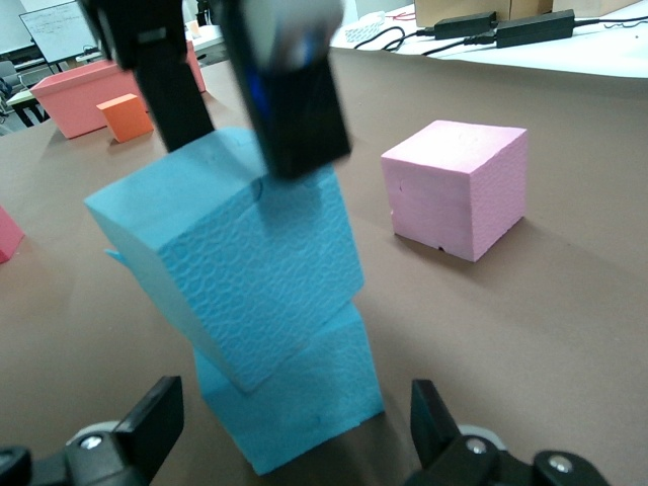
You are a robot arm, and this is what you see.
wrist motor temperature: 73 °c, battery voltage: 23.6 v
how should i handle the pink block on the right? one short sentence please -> grip it gently by two opposite sides so the soft-looking material doesn't get dented.
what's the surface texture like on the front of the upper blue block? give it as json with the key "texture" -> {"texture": "bumpy, pebbled"}
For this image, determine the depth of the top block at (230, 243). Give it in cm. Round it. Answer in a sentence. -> Along the camera's viewing axis, the top block at (230, 243) is 11 cm out.
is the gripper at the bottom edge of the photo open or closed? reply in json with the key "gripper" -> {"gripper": "open"}
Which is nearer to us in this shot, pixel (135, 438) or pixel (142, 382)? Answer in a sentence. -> Of the two, pixel (135, 438) and pixel (142, 382), the one nearest the camera is pixel (135, 438).
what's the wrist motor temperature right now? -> 73 °c
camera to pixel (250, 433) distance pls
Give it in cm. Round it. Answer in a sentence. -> From where the picture was taken, pixel (250, 433) is about 15 cm away.
